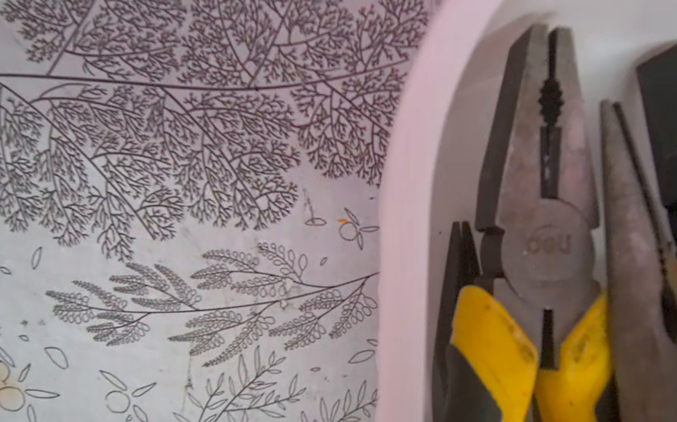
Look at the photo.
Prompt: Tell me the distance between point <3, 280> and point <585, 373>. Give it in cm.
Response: 18.2

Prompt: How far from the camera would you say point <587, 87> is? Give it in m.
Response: 0.117

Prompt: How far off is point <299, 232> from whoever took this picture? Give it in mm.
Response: 170

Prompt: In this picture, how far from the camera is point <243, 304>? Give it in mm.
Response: 174

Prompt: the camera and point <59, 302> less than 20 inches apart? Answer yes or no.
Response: yes

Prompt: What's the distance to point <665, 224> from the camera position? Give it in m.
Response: 0.105

